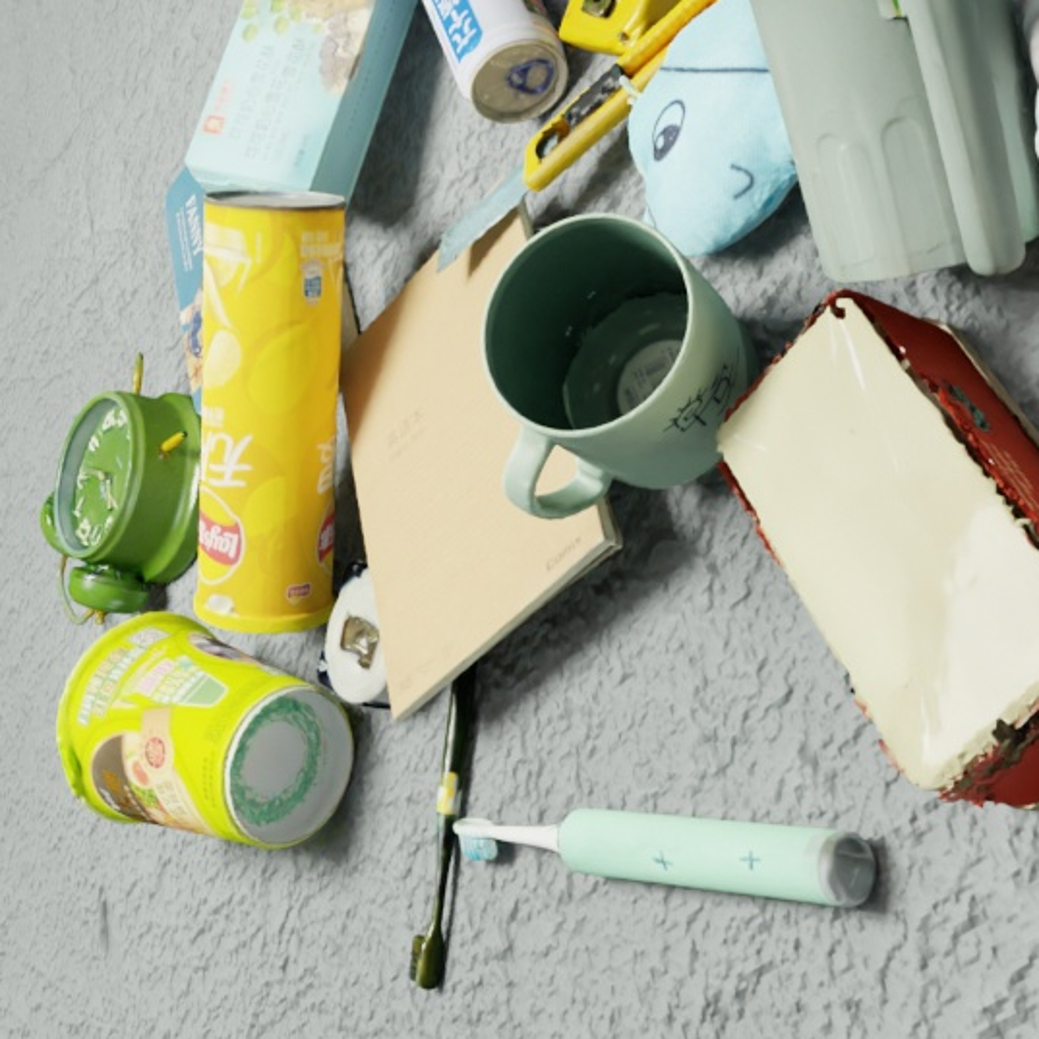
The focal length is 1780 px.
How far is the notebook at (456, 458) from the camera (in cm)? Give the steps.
Edge pixels: (521, 204), (397, 719)
Real size parallel to the image plane: about 24.0 cm
Size in pixels = sqrt((521 - 397)^2 + (719 - 204)^2) = 530 px
Depth = focal length * real size / size in pixels = 1780 * 24.0 / 530 = 80.6 cm
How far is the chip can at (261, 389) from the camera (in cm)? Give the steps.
Edge pixels: (275, 195), (264, 634)
Real size parallel to the image plane: about 21.7 cm
Size in pixels = sqrt((275 - 264)^2 + (634 - 195)^2) = 439 px
Depth = focal length * real size / size in pixels = 1780 * 21.7 / 439 = 88.0 cm
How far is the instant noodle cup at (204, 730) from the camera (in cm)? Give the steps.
Edge pixels: (57, 732), (353, 732)
Real size parallel to the image plane: about 14.7 cm
Size in pixels = 353 - 57 = 296 px
Depth = focal length * real size / size in pixels = 1780 * 14.7 / 296 = 88.4 cm
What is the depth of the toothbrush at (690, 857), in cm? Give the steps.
Edge pixels: (454, 825), (876, 873)
Real size parallel to the image plane: about 16.6 cm
Size in pixels = sqrt((876 - 454)^2 + (873 - 825)^2) = 425 px
Depth = focal length * real size / size in pixels = 1780 * 16.6 / 425 = 69.5 cm
